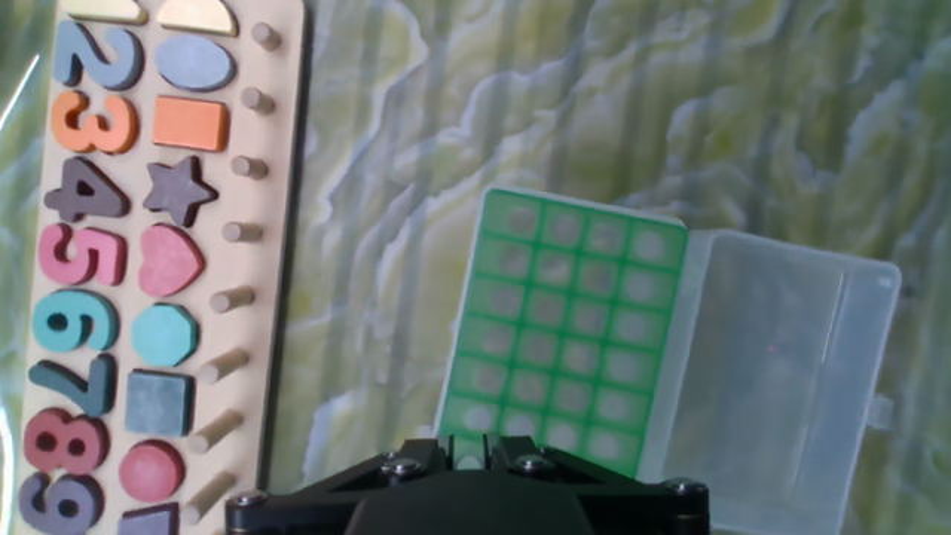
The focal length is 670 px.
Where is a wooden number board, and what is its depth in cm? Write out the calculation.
Location: (176, 86)
Edge pixels: (36, 257), (280, 277)
Size in the image = sqrt((280 - 36)**2 + (277 - 257)**2) = 245 px
Physical size ~ 14.2 cm
Depth = focal length * physical size / size in the image = 670 * 14.2 / 245 = 38.8 cm
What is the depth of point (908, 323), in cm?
40.4
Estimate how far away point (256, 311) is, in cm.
40.3
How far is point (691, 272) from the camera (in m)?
0.281
